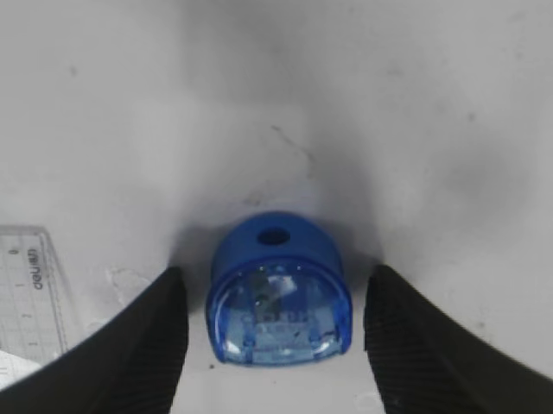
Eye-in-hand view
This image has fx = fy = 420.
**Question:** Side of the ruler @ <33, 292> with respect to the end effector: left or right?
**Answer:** left

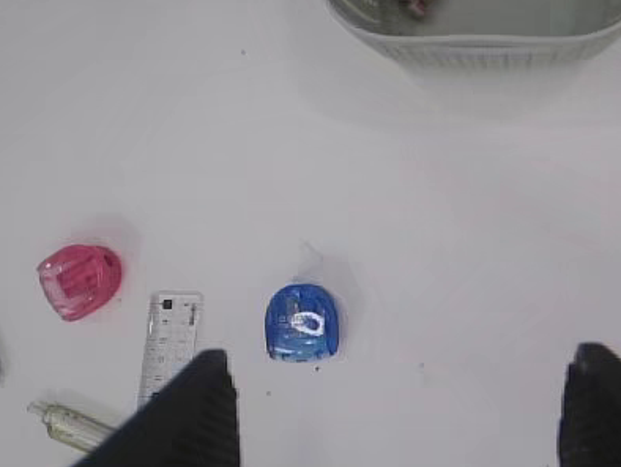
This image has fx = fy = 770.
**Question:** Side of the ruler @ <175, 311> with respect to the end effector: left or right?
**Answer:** left

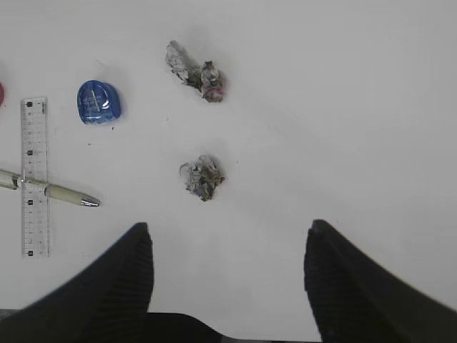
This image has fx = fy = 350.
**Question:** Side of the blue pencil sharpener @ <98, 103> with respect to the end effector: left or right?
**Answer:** left

